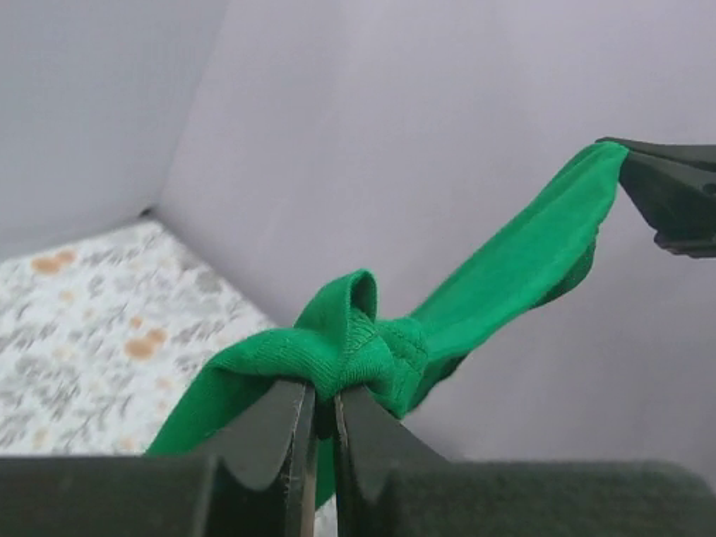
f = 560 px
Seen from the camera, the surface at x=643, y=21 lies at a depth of 67.0 centimeters.
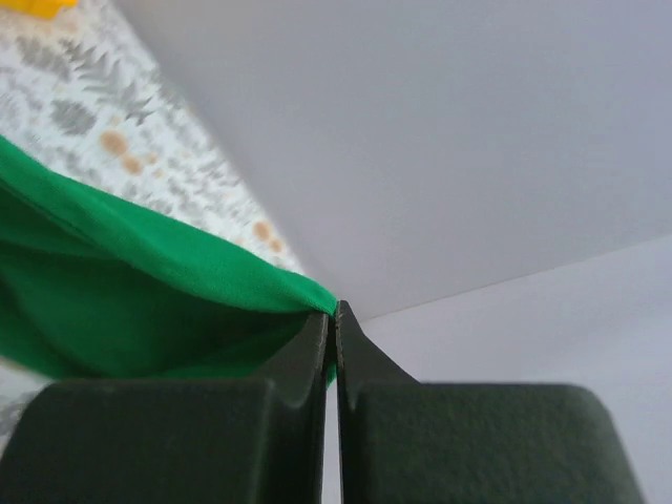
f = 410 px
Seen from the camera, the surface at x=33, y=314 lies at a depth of 17.4 centimeters.
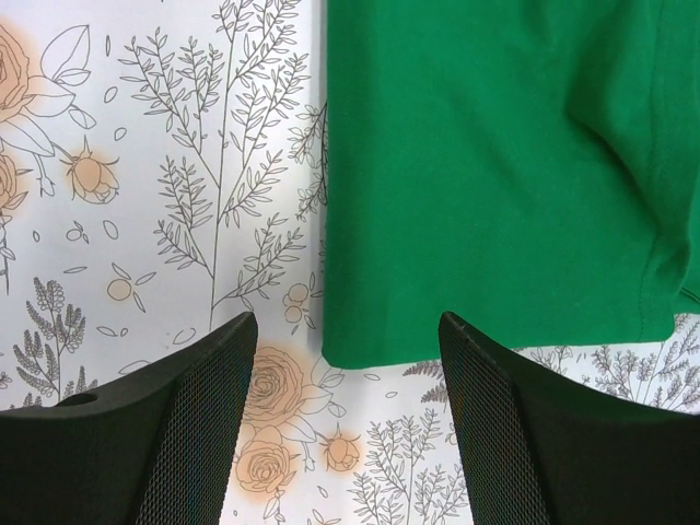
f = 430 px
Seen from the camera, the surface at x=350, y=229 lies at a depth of 19.6 centimeters.
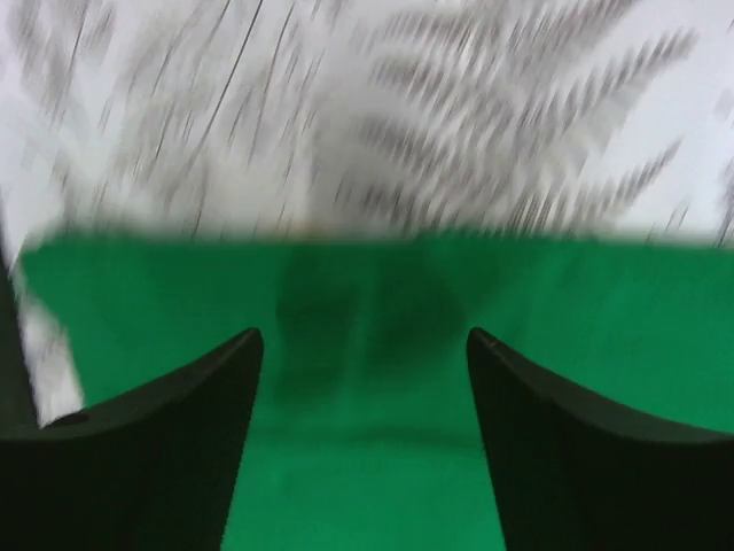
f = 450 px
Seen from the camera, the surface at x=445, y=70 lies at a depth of 13.6 centimeters.
